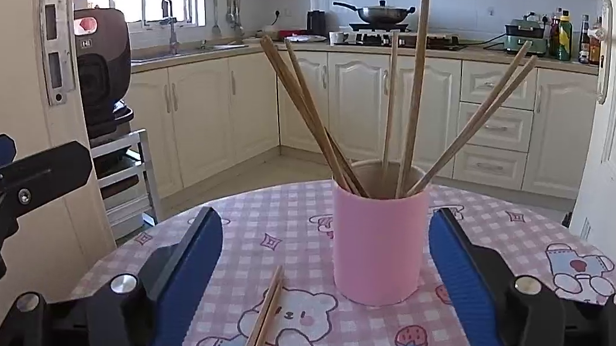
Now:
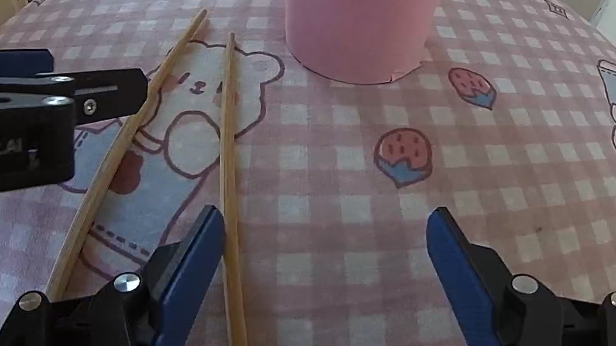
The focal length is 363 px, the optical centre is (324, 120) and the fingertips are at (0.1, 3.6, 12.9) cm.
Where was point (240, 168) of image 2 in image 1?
out of view
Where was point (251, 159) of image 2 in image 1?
out of view
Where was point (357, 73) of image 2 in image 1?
[380, 300]
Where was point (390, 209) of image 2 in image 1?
out of view
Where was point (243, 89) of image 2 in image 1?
[316, 315]
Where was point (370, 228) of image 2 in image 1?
out of view
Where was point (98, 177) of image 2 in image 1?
out of view
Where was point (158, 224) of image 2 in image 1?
out of view
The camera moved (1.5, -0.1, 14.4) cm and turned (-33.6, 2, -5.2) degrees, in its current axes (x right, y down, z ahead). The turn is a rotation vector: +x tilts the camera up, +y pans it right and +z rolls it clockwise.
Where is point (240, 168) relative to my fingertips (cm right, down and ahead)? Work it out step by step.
Same point in image 1: out of view, so can't triangulate
Depth ≈ 14.4 cm
Right of the camera = (x − centre x) × depth ÷ focal length = (240 − 324) × 14.4 ÷ 363 = -3.3 cm
Down from the camera = (y − centre y) × depth ÷ focal length = (168 − 120) × 14.4 ÷ 363 = 1.9 cm
Offset = (right, down, depth) − fingertips = (-3.3, 1.9, 14.4) − (0.1, 3.6, 12.9) = (-3.4, -1.7, 1.5) cm
Would closing now pinch that exact spot? no
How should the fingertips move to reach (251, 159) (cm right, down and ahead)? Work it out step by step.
Same point in image 1: out of view, so can't triangulate
Depth ≈ 14.7 cm
Right of the camera = (x − centre x) × depth ÷ focal length = (251 − 324) × 14.7 ÷ 363 = -3.0 cm
Down from the camera = (y − centre y) × depth ÷ focal length = (159 − 120) × 14.7 ÷ 363 = 1.6 cm
Offset = (right, down, depth) − fingertips = (-3.0, 1.6, 14.7) − (0.1, 3.6, 12.9) = (-3.1, -2.0, 1.8) cm
Would closing now pinch that exact spot? no
